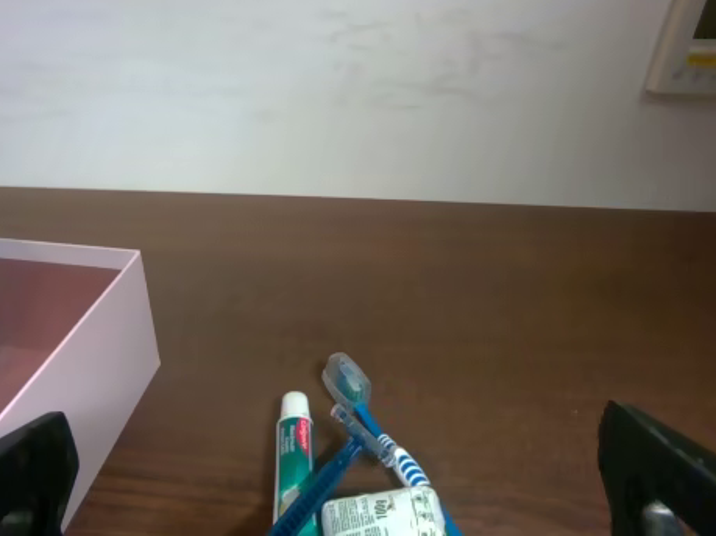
What's the image-vertical offset of the toothpaste @ (295, 457) from the gripper's line in the wrist camera? Tell me briefly. Roughly 13.7 cm down.
How should I move, left or right, to get my gripper in line with the box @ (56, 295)? Tell me briefly. Should be left.
Forward gap along the gripper's pointing direction between gripper tips and the toothpaste @ (295, 457)? Tell me briefly. 12.6 cm.
Estimate how far the blue toothbrush @ (347, 382) sits to the left or right of the gripper tips. Tell me briefly. 1.8 cm to the right.
Exercise: find the lateral displacement from the fingertips to the toothpaste @ (295, 457). Tell me briefly. 1.2 cm to the left, roughly.
Ignoring left-right and up-down, how far ahead of the fingers along the gripper's axis is the blue toothbrush @ (347, 382)? Tell me briefly. Approx. 18.4 cm.
